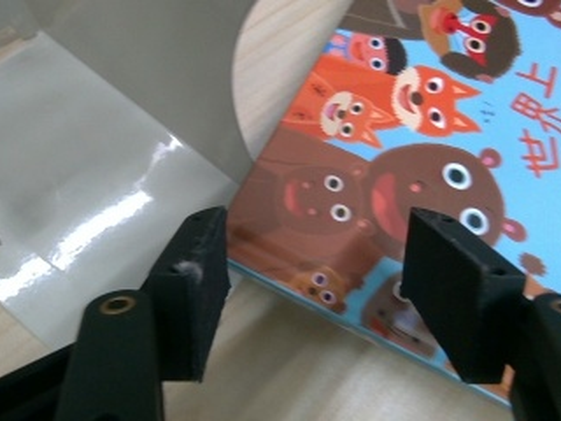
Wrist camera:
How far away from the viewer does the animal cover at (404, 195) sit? 4.7 inches.
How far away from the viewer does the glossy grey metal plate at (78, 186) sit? 5.7 inches.
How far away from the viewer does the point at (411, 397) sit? 5.2 inches.
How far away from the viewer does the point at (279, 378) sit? 5.1 inches.
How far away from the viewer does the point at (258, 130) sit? 6.3 inches.
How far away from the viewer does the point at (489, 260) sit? 2.7 inches.
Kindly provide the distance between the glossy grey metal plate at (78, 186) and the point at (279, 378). 4.0 inches.
